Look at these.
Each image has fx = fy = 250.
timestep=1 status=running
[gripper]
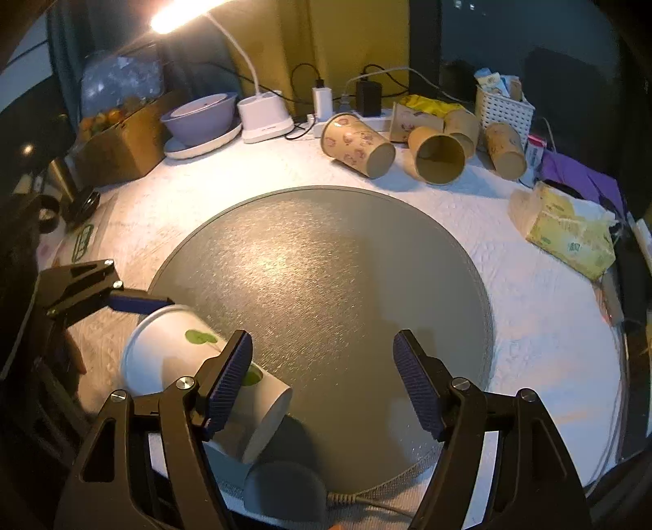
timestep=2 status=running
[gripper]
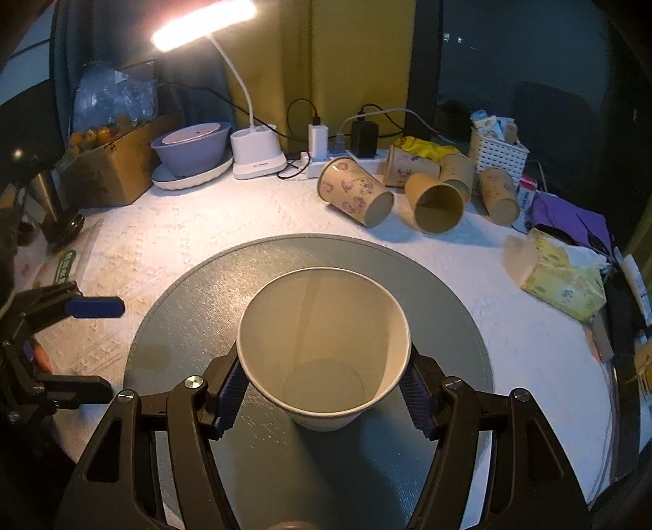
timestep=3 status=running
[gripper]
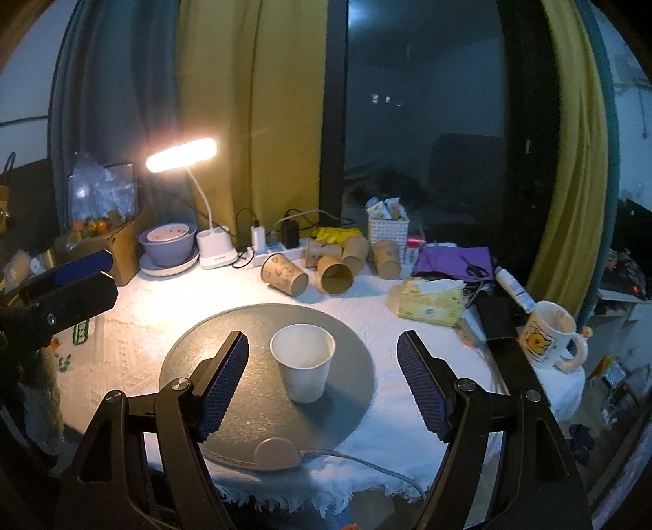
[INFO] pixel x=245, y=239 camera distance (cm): 67
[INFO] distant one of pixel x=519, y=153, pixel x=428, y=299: pixel x=519, y=153
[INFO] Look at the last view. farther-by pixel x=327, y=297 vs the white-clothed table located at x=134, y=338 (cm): 16
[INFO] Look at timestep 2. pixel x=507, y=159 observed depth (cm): 31
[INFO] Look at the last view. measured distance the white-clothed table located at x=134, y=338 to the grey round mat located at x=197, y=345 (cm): 14
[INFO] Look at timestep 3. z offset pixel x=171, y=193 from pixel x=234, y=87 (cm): 13
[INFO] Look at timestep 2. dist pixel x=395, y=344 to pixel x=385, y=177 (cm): 33
